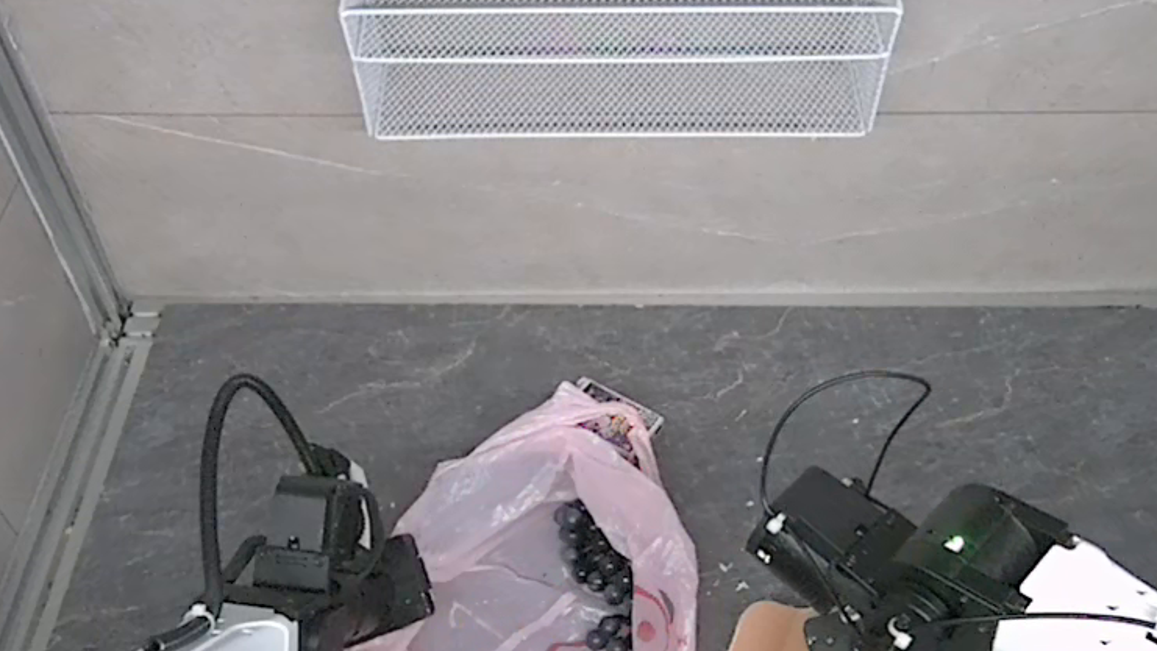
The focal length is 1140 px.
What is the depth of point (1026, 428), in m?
1.131
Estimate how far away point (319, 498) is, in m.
0.743
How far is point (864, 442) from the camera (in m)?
1.114
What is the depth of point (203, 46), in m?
1.032
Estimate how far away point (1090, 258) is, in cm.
123.5
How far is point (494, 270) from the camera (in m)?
1.238
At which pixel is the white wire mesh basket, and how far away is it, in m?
(431, 56), 0.955 m
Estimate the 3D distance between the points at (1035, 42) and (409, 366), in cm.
67.7
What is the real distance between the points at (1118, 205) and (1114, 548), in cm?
37.2
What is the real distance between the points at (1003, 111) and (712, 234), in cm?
30.8
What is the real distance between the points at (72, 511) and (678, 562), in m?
0.597
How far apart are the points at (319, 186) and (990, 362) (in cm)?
71.6
